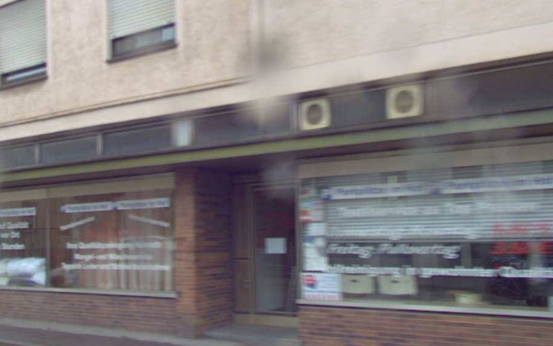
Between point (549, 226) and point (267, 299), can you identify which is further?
point (267, 299)

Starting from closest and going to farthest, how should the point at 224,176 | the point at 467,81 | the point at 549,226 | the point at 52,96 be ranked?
the point at 549,226 → the point at 467,81 → the point at 224,176 → the point at 52,96

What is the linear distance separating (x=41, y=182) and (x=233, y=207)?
11.5ft

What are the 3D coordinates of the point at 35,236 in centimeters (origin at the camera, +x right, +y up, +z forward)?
(-535, -137, 1297)

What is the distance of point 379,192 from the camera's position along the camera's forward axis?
24.1 feet

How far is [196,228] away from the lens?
827 cm

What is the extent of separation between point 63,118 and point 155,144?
180cm

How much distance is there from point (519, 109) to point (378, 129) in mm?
1422

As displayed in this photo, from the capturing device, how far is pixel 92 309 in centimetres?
927

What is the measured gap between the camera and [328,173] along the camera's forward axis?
7664 mm

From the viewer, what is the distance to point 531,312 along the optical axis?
642cm

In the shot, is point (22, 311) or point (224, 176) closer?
point (224, 176)

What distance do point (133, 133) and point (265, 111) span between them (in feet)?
6.84

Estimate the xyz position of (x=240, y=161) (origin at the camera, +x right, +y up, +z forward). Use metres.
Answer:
(-0.51, 0.15, 8.54)

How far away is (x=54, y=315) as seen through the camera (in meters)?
9.67

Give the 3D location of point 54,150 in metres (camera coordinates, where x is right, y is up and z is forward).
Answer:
(-3.77, 0.38, 10.04)

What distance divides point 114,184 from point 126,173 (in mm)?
313

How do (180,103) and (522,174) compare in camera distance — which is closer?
(522,174)

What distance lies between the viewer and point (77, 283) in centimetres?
1061

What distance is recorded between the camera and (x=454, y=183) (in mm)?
6893

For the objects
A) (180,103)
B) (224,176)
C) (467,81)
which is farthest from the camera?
(224,176)

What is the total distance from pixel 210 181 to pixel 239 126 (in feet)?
4.05

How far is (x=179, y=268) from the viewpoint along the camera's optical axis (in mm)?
8467
